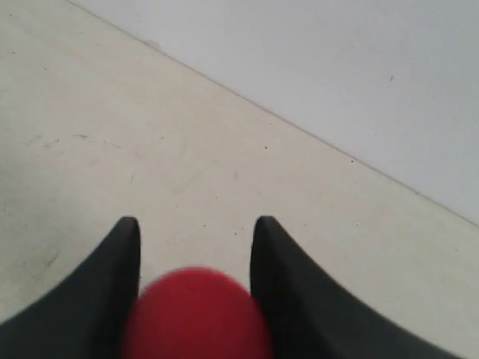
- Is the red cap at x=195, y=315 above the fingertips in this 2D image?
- No.
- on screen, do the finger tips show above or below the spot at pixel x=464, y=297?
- In the image, the finger tips are above the spot at pixel x=464, y=297.
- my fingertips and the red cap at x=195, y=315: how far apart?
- Around 0.029 metres, I'd say.
